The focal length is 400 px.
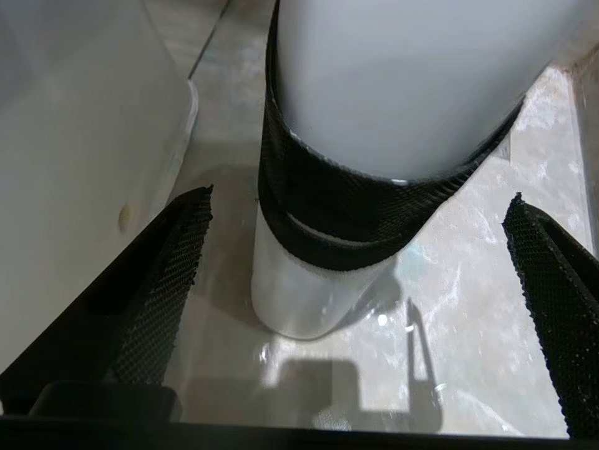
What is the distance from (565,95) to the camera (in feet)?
1.066

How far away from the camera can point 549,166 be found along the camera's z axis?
285 mm

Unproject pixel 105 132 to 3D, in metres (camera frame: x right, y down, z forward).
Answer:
(-0.089, -0.042, 0.188)

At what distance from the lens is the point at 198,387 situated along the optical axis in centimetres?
20.1

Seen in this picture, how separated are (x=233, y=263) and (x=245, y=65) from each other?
176 mm

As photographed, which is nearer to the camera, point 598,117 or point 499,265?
point 499,265

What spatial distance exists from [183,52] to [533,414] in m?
0.344

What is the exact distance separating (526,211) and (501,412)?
5.91 inches

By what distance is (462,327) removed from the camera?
0.226 meters

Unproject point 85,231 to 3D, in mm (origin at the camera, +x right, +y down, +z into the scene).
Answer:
(-96, 3, 184)

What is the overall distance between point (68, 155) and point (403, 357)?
185 mm

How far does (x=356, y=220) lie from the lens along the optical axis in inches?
3.89

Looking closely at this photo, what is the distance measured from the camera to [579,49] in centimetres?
33.0

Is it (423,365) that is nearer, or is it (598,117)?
(423,365)

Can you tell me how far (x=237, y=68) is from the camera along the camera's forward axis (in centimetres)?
32.4

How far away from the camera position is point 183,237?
0.335 ft

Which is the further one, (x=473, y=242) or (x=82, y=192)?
(x=473, y=242)

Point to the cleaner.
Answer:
[324,262]
